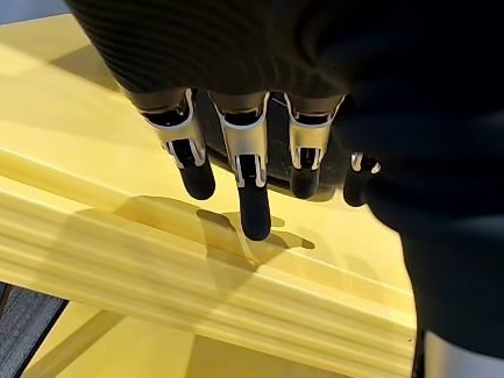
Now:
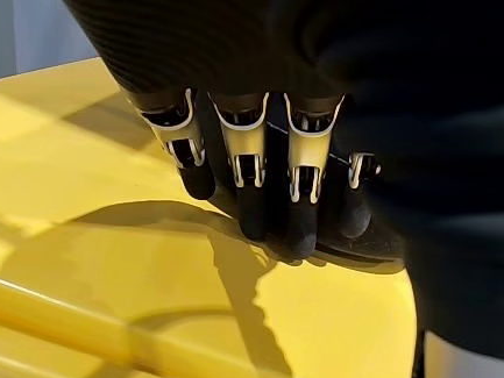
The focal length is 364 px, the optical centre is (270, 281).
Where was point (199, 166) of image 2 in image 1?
on the gripper
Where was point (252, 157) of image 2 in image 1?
on the gripper
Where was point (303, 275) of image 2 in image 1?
hidden
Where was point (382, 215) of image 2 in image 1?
on the gripper
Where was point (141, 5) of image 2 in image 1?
on the gripper
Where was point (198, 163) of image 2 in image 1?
on the gripper
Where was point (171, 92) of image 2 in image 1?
on the gripper
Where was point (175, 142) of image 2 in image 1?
on the gripper
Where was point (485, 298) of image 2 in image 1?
on the gripper
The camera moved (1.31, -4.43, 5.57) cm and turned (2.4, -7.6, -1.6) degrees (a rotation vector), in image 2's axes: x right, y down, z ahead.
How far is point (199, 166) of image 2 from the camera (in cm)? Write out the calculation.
Same point in image 1: it moves with the camera, so can't triangulate
Depth ~ 14.1 cm
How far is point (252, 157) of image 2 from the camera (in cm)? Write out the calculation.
Same point in image 1: it moves with the camera, so can't triangulate
Depth ~ 13.9 cm
